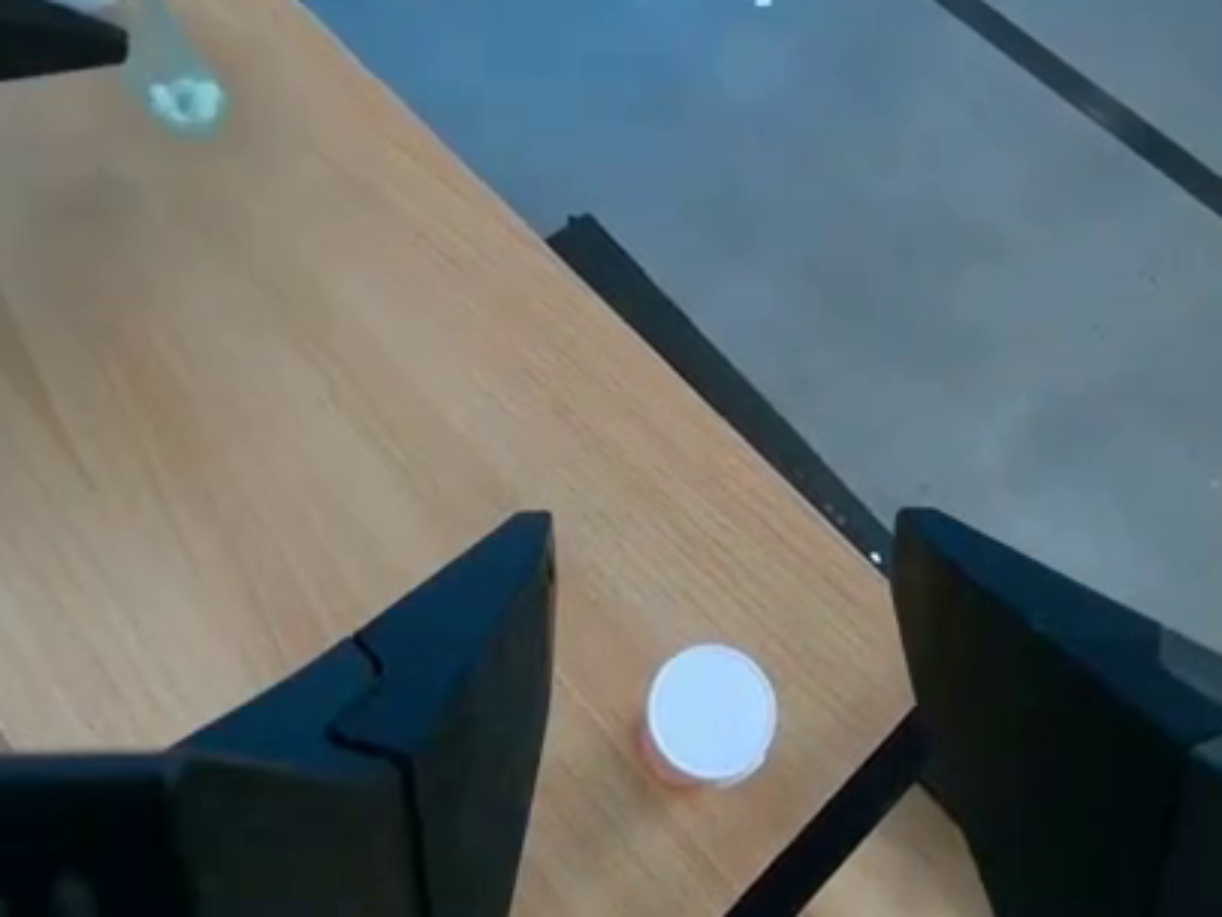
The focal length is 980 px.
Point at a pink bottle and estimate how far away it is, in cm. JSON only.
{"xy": [713, 713], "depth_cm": 19.7}
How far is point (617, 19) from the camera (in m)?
1.683
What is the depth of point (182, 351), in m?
0.284
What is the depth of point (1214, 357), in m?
1.474
